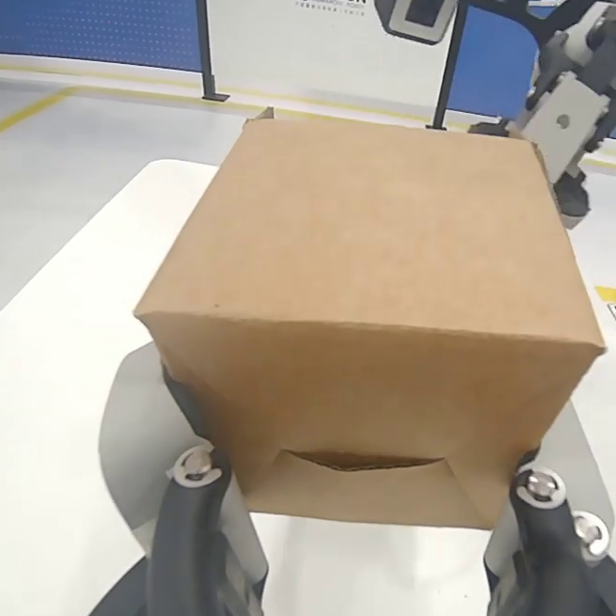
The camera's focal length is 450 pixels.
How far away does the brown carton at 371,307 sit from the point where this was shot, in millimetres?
I'd say 77 millimetres.
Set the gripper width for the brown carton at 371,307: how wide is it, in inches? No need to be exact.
About 3 inches, judging by the image.
